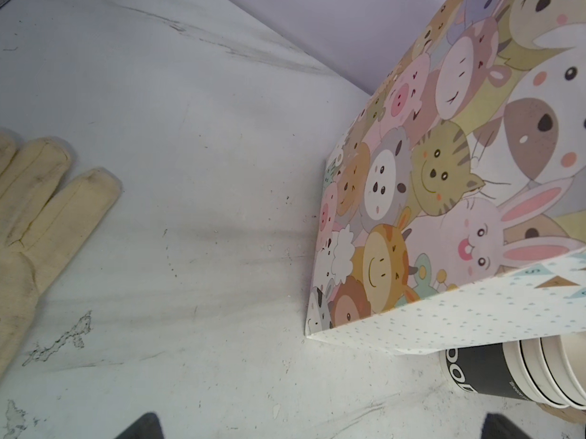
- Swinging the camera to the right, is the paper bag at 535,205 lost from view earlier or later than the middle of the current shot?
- Later
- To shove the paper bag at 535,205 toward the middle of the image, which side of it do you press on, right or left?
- Right
